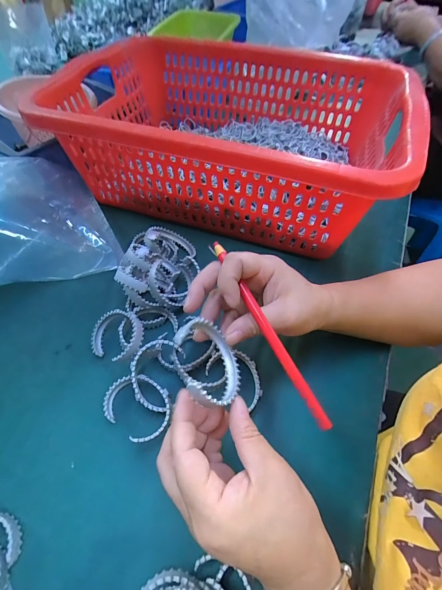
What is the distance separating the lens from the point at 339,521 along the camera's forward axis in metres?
0.230

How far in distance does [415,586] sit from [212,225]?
379 millimetres

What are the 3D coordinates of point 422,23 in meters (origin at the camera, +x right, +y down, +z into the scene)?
(0.444, -0.597, 0.621)

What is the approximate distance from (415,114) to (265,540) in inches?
15.89

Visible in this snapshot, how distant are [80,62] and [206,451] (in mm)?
531

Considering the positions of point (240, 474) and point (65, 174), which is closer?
point (240, 474)

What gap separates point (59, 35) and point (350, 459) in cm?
123.1

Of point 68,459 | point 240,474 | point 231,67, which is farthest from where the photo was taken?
point 231,67

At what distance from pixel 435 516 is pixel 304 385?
0.334 ft

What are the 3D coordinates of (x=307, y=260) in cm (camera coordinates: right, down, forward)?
(12.3, -4.9, 39.9)

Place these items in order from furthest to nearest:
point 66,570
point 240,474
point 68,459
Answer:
1. point 68,459
2. point 66,570
3. point 240,474

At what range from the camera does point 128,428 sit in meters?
0.266

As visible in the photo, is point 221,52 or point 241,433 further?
point 221,52

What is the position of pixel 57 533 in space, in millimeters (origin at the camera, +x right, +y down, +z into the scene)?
(-130, 190, 225)

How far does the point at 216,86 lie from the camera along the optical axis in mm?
503

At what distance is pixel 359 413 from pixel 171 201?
34.0cm

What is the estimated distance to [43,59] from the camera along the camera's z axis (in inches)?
23.28

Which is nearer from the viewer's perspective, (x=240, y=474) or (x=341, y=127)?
(x=240, y=474)

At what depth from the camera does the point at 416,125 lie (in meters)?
0.290

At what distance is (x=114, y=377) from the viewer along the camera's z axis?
0.296m

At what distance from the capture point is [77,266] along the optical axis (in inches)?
14.71

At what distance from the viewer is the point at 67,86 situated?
15.17 inches

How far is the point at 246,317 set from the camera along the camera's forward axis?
0.236m
